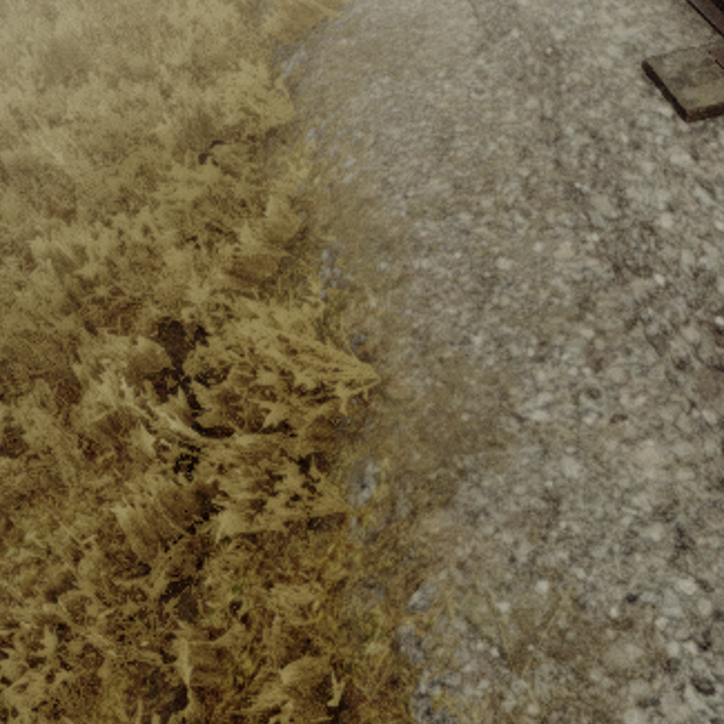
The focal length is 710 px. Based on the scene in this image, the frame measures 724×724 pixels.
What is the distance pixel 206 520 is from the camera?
10.8 feet

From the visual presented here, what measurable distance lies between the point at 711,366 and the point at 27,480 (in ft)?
10.1

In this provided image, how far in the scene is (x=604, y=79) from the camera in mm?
3601

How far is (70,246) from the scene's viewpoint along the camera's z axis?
13.5 feet

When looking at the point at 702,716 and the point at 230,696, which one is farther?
the point at 230,696

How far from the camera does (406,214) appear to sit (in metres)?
3.48

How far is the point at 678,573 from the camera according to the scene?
2.39 meters

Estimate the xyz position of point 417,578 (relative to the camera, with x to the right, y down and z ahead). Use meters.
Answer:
(0.19, 0.76, 2.64)

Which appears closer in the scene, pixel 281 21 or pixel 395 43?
pixel 395 43

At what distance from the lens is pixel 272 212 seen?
384cm

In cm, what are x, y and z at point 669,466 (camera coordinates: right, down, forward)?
(105, 35, 258)

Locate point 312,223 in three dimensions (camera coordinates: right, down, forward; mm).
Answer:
(-283, -780, 3903)

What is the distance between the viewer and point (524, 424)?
2750mm

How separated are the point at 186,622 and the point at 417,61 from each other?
3284 mm

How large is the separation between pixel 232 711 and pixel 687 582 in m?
1.58

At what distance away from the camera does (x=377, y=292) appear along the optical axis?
3332 millimetres

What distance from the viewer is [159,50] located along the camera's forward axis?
188 inches

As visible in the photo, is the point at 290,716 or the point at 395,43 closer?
the point at 290,716

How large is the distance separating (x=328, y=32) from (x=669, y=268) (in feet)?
9.58

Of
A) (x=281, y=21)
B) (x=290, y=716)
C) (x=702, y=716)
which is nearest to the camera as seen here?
(x=702, y=716)

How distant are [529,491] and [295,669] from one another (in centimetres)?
104

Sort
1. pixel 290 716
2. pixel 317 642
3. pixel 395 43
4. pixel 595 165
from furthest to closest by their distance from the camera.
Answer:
pixel 395 43 → pixel 595 165 → pixel 317 642 → pixel 290 716

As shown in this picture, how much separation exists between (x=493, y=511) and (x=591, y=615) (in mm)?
440
